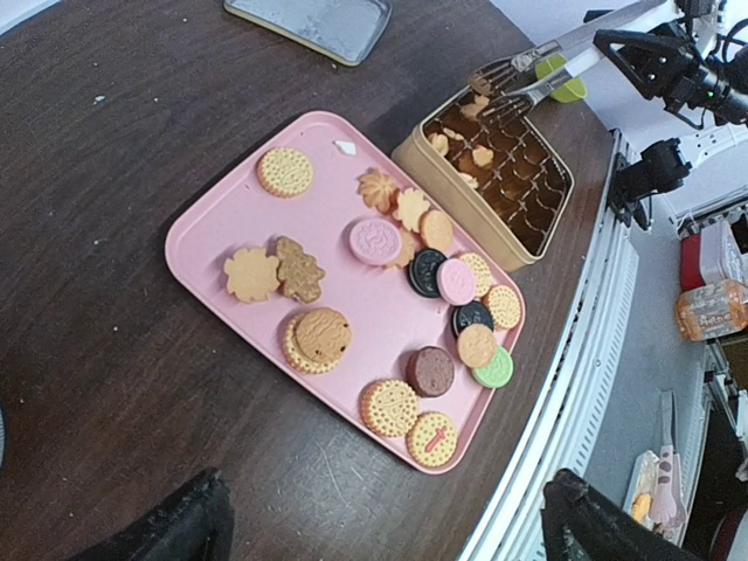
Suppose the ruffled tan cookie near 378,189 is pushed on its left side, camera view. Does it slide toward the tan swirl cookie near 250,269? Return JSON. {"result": "no"}
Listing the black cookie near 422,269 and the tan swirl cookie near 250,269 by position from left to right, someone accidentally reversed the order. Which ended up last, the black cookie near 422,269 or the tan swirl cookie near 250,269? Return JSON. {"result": "the tan swirl cookie"}
